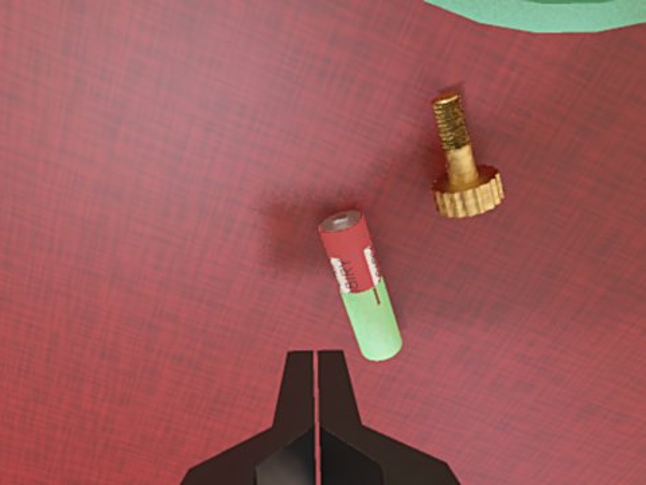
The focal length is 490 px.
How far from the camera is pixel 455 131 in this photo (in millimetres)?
131

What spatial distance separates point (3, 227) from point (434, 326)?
0.151 meters

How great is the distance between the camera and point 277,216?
157 millimetres

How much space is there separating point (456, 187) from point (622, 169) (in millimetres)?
55

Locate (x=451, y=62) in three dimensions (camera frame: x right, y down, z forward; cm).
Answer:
(3.6, -5.0, 13.6)

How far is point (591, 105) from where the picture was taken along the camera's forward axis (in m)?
0.140

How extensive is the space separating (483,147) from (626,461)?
0.500ft

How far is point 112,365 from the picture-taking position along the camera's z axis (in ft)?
0.606

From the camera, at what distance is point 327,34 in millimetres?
133

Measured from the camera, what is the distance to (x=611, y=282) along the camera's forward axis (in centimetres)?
16.6

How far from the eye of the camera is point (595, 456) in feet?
0.662

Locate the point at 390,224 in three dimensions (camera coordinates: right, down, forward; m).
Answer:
(0.022, -0.006, 0.157)

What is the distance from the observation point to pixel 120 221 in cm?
15.8

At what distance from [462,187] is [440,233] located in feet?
0.087

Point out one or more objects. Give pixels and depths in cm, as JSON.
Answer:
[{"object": "battery", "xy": [361, 283], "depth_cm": 15.1}, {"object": "bolt", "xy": [463, 178], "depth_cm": 13.6}]

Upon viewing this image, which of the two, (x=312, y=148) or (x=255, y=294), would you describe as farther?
(x=255, y=294)
